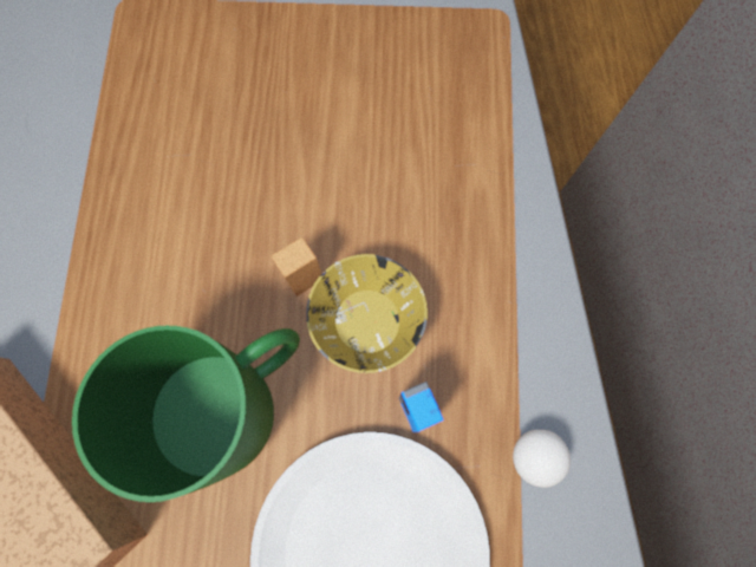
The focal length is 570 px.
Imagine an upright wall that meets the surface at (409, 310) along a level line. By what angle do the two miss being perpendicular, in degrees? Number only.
63
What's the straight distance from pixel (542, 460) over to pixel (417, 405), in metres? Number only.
0.094
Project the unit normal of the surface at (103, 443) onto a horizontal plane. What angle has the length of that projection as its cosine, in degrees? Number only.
1
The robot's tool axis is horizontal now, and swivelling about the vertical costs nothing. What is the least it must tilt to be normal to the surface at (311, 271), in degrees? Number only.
0
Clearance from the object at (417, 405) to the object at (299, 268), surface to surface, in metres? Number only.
0.108
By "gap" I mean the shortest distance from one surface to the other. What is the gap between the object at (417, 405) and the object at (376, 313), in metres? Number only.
0.019
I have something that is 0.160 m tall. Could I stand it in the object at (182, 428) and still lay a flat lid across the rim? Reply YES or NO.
NO
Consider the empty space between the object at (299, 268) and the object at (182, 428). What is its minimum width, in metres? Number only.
0.037
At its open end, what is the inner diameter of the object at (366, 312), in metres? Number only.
0.082
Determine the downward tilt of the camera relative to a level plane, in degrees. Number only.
75
